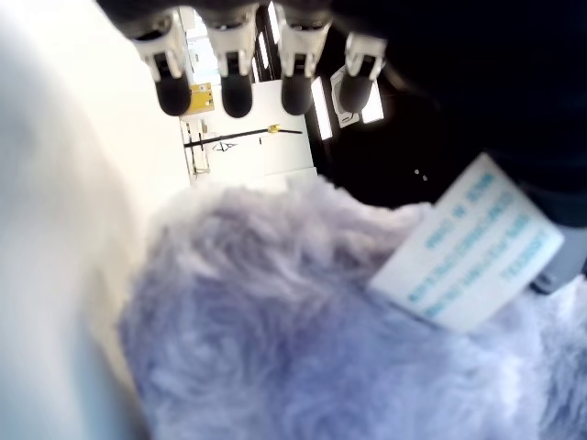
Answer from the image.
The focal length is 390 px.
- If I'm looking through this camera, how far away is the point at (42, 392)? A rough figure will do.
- Along the camera's viewing axis, the point at (42, 392) is 5 cm out.
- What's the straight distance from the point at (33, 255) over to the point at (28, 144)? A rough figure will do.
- The 3D distance between the point at (33, 255) and the point at (28, 144) comes to 3 cm.
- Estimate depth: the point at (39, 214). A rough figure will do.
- The image puts the point at (39, 214) at a depth of 7 cm.
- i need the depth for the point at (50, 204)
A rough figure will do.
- The distance from the camera to the point at (50, 204) is 8 cm.
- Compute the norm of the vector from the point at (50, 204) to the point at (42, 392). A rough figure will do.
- A string stretched from the point at (50, 204) to the point at (42, 392) would measure 5 cm.
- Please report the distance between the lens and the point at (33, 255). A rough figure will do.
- The point at (33, 255) lies at roughly 6 cm from the camera.
